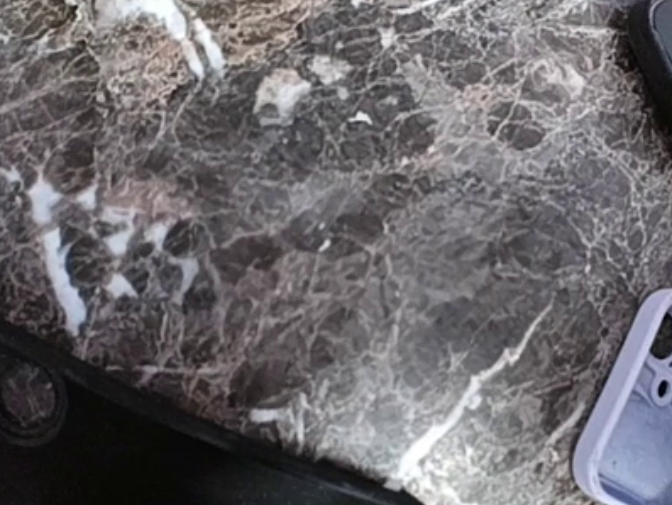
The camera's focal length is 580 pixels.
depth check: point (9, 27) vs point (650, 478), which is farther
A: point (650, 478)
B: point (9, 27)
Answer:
A
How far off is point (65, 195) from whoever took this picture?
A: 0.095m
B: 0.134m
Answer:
B
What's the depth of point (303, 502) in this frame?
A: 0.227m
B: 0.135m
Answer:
B
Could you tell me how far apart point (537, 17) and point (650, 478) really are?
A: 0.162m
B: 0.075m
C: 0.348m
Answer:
A
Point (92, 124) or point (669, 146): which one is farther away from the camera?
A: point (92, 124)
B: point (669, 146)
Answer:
B
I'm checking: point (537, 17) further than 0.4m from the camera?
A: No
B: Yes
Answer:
A
